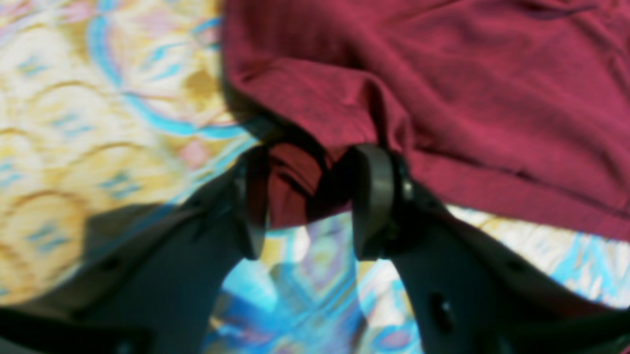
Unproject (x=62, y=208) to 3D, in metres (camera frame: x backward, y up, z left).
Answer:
(-0.090, -0.010, 0.088)

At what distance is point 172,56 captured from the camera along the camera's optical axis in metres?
0.106

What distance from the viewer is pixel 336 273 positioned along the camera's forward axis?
0.115 m

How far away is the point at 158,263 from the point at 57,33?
0.099m

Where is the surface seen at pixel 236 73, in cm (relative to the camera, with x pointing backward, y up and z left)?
(-10.6, 4.2, 3.3)

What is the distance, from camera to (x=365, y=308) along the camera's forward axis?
11.8 centimetres

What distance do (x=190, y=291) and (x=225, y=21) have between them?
10.3cm

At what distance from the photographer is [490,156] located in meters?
0.119

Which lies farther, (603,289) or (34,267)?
(603,289)

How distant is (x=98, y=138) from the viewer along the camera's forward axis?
0.314ft

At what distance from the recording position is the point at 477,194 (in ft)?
0.401

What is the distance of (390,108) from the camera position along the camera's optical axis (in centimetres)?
10.8

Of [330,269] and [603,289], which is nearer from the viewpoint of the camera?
[330,269]

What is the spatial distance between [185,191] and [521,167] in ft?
0.481

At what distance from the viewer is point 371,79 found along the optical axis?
10.7 cm

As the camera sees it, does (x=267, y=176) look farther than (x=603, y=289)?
No

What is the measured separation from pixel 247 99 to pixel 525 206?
0.453 ft
